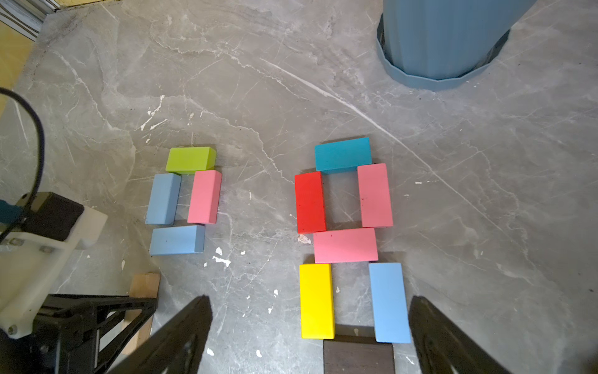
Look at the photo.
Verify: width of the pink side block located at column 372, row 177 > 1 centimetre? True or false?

True

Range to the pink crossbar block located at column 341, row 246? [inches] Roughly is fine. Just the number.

8

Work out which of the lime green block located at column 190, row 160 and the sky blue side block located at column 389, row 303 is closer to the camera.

sky blue side block

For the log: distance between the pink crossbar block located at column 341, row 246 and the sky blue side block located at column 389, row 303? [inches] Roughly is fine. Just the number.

2

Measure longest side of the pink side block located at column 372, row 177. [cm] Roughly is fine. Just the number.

6

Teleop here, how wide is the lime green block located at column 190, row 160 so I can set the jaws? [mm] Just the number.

33

